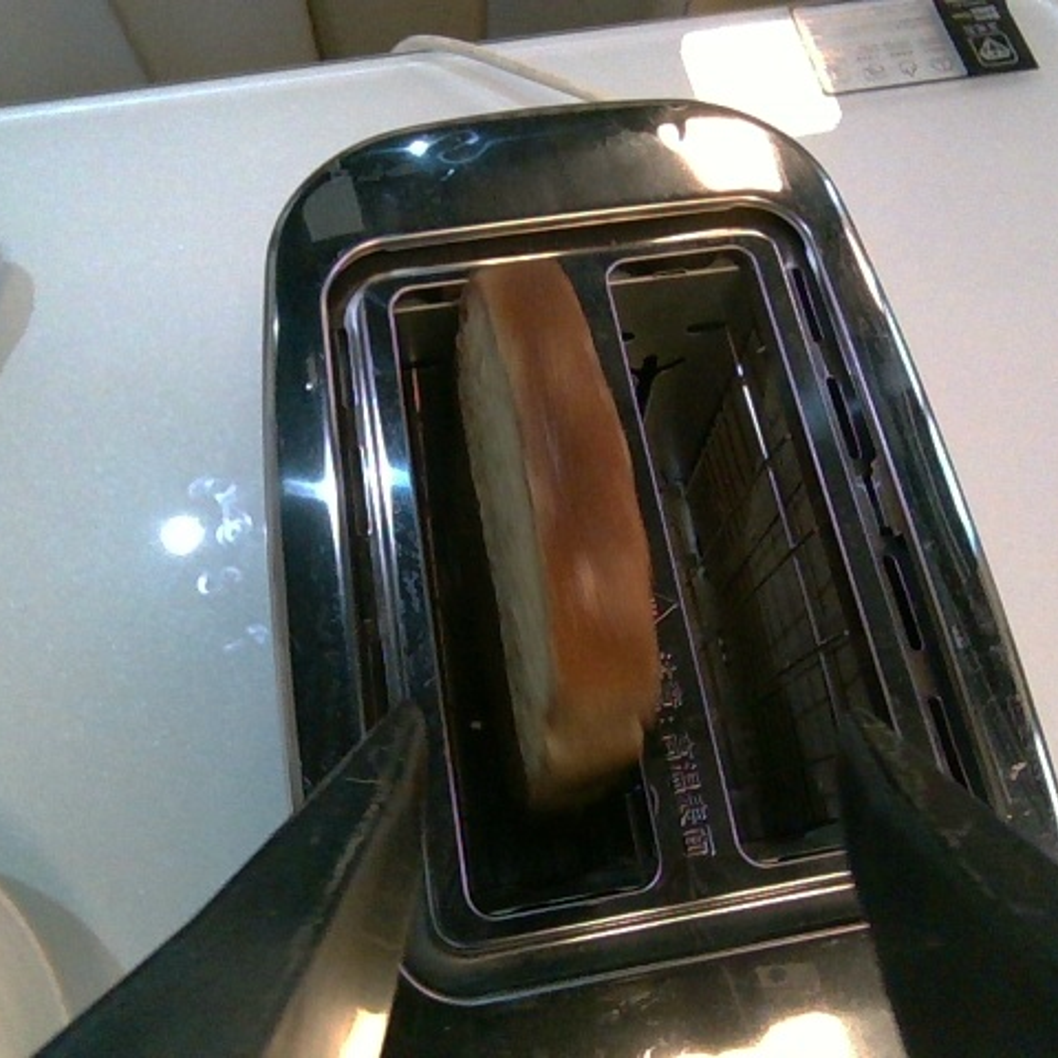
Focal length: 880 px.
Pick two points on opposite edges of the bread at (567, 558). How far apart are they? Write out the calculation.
Actual span ≈ 10.5 cm
Endpoints: (518, 263), (605, 783)
Apparent span = √((605 - 518)² + (783 - 263)²) = 527 px
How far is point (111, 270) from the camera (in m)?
0.44
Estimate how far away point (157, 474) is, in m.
0.40
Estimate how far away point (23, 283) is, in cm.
43.6
